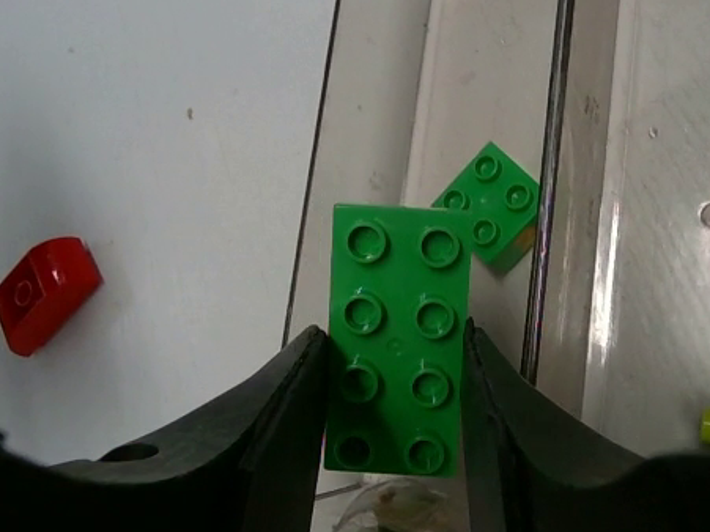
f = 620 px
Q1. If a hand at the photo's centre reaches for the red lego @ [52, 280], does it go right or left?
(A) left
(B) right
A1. (A)

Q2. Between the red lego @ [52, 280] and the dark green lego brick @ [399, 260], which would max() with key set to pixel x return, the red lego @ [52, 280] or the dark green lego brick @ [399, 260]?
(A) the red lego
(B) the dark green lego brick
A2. (B)

